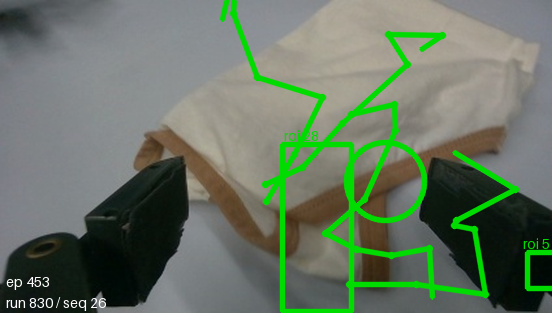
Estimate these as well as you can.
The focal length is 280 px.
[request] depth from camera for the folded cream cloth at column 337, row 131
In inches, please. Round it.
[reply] 7
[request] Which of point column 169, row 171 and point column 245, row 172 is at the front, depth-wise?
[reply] point column 169, row 171
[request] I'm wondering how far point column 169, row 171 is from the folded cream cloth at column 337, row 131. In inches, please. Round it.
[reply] 5
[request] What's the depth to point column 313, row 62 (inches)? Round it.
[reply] 9
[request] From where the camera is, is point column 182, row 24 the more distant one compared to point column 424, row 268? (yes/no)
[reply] Yes
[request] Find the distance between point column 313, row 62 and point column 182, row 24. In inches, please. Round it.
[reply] 6
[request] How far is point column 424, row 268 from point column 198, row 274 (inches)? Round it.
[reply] 4
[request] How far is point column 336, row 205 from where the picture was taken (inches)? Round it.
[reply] 5
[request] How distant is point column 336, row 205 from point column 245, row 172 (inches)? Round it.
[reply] 2
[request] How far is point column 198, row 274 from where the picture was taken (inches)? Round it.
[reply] 5
